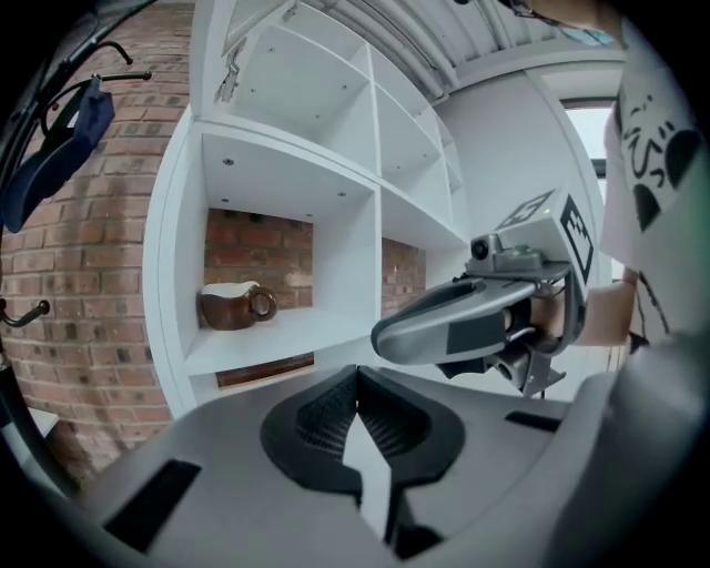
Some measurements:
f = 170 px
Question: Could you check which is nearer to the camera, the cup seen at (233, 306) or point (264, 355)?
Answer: Point (264, 355).

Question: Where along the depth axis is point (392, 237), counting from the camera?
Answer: 64.6 cm.

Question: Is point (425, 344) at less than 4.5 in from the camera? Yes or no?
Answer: Yes.

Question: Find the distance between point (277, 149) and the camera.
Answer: 15.5 cm.

